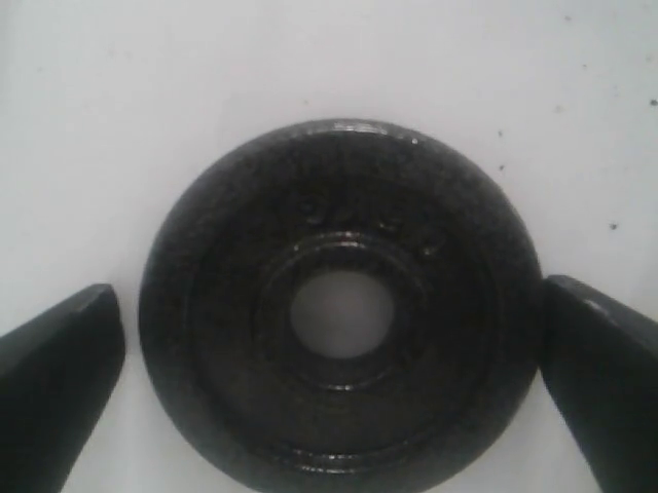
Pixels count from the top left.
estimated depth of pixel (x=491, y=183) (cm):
12.0
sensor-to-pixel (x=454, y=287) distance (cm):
12.2
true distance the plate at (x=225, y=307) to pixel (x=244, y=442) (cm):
3.4
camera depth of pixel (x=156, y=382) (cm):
12.6
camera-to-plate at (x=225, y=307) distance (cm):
12.4
